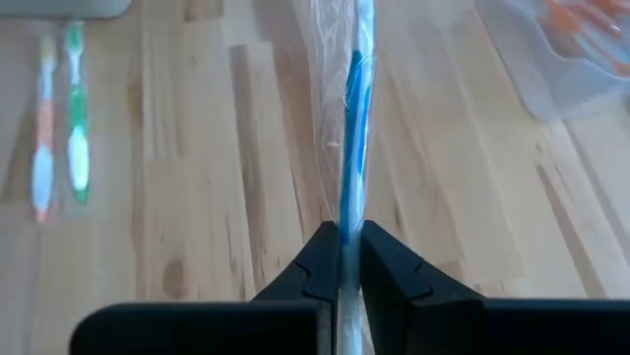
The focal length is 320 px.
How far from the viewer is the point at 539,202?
0.927 feet

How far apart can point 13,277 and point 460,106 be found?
419mm

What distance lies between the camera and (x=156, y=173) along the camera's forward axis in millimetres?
287

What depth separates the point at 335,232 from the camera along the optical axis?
0.09 m

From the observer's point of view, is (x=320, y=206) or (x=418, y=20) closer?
(x=320, y=206)

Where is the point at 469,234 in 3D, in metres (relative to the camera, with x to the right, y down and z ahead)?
(0.127, 0.049, 0.274)

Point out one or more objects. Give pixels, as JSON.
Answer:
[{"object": "wrapped blue toothbrush", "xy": [355, 128]}]

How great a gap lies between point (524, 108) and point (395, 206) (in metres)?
0.17

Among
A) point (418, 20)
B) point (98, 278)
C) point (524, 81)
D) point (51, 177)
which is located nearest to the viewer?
point (98, 278)

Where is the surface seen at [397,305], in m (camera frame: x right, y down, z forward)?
(0.015, 0.026, 0.063)

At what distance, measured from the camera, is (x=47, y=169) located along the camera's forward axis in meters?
0.28

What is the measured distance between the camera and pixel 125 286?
25.8cm

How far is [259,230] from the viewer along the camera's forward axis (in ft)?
0.90

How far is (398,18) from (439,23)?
45 mm

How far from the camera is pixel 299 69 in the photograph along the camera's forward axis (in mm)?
322

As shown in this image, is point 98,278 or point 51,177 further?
point 51,177

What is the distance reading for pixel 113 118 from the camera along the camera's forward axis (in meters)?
0.30

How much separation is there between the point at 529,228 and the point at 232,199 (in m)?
0.26
